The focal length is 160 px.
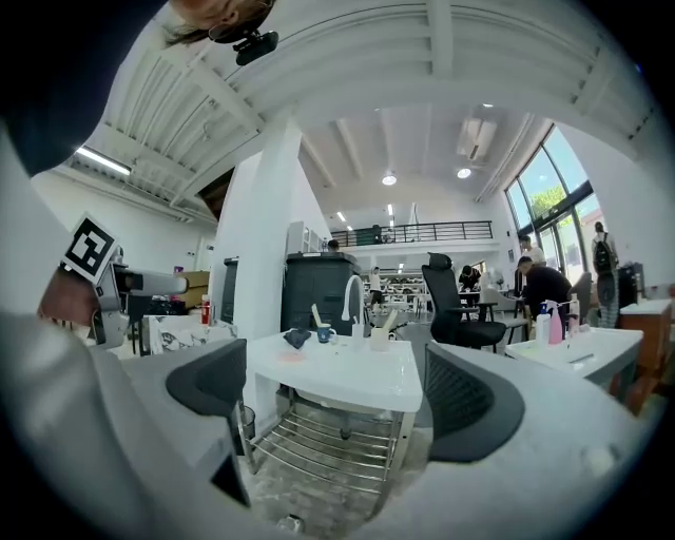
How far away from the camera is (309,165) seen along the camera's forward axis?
222.52 inches

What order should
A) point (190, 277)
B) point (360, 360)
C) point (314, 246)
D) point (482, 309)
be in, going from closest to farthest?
1. point (360, 360)
2. point (482, 309)
3. point (190, 277)
4. point (314, 246)

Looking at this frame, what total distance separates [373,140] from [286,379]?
6.31 m

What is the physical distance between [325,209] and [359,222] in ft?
5.29

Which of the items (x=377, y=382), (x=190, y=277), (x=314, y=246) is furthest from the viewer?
(x=314, y=246)

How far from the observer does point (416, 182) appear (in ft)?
17.85

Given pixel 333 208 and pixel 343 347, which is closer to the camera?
pixel 343 347

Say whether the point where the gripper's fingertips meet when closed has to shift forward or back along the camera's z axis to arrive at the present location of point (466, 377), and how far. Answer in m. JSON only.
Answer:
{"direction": "back", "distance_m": 0.065}

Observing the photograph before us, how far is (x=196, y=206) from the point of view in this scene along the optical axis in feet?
8.75

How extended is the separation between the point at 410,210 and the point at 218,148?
6.32m

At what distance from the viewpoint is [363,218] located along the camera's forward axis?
6692 mm

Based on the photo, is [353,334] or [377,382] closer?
[377,382]

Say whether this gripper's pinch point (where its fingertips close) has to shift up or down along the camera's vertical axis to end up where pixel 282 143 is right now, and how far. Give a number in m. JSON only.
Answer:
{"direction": "up", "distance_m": 1.057}

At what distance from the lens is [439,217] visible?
17.979 ft

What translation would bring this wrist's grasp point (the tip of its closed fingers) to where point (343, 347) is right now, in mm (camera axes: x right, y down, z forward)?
(43, 345, 634)

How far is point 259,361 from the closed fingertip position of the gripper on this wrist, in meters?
0.53

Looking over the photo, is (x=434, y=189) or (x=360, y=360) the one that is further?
(x=434, y=189)

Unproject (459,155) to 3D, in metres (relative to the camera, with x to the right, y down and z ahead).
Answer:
(4.130, -3.746, 3.889)

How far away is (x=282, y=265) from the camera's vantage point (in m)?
1.11

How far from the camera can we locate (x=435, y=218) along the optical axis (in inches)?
218.64

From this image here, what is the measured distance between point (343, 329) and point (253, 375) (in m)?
0.62

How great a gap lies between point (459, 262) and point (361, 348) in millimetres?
6645

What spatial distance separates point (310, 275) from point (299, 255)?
0.536 feet

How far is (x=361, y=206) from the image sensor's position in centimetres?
631.7

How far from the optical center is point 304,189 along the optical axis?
2.99 m

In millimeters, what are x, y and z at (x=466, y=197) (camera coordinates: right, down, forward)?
(5112, -2722, 4919)

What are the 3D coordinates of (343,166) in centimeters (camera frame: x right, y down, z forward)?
(28.8, -401.9, 571.2)
